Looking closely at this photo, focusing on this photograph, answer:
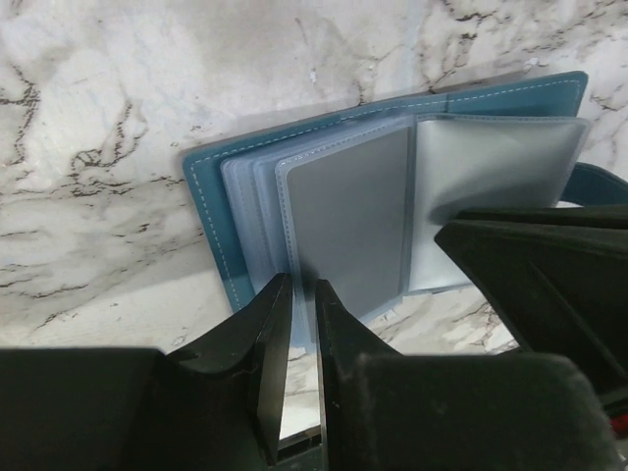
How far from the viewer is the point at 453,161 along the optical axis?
15.5 cm

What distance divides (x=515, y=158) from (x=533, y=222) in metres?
0.028

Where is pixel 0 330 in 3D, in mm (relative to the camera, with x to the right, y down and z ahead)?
(-115, 33, 138)

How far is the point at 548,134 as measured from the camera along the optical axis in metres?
0.152

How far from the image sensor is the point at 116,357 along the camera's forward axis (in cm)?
3.4

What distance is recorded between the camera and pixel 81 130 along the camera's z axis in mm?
114

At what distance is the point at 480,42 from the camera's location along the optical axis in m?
0.148

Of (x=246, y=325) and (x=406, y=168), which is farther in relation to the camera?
(x=406, y=168)

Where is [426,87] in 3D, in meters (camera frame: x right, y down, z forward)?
(0.043, -0.060, 0.150)

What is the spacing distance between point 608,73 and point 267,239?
7.16 inches

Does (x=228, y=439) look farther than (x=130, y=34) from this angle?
No

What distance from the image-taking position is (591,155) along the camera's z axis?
0.211 m

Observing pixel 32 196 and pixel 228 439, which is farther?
pixel 32 196

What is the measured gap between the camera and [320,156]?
0.422 feet

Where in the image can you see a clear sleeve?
(343, 226)

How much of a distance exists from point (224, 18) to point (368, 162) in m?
0.066

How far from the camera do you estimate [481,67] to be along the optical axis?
154mm

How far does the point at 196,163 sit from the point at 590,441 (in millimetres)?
123
